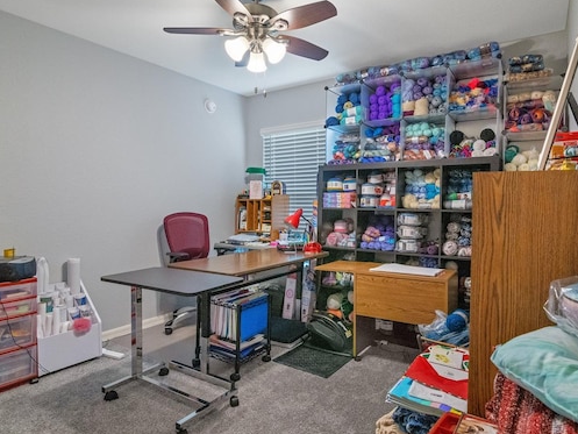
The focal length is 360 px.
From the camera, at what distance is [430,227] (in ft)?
11.0

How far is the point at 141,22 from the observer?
2998 mm

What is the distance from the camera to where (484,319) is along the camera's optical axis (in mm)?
1061

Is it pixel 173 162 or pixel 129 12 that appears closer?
pixel 129 12

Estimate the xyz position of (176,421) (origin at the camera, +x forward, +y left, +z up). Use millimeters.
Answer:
(2110, 634, -1164)

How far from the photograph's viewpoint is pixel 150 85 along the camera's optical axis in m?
3.86

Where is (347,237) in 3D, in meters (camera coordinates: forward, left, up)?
(3.54, -0.58, -0.21)

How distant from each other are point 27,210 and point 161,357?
5.20 feet

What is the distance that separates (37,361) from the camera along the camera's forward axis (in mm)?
2703

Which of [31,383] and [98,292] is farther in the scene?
[98,292]

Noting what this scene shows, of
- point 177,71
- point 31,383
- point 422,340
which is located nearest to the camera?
point 422,340

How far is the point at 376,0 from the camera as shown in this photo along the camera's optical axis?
98.9 inches

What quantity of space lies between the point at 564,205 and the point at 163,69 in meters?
3.96

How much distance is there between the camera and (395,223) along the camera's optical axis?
3.24 m

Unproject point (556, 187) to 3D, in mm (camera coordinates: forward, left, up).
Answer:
(976, -757, 82)

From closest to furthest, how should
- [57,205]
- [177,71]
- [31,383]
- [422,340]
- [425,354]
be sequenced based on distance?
[425,354] < [422,340] < [31,383] < [57,205] < [177,71]

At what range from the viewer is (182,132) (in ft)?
13.7

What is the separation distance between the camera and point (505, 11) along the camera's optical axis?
256 cm

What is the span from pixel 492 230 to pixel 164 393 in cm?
229

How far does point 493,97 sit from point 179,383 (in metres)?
3.31

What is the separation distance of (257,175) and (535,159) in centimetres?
316

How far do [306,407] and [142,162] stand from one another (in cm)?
282

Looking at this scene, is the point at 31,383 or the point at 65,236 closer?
the point at 31,383
